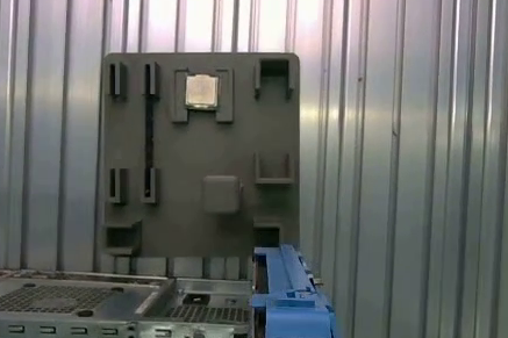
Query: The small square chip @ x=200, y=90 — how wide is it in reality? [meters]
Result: 0.034 m
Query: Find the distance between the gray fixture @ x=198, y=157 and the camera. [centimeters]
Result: 48.9 cm
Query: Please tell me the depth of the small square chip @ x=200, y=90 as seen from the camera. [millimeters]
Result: 476 mm
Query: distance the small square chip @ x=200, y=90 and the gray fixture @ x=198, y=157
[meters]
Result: 0.070 m
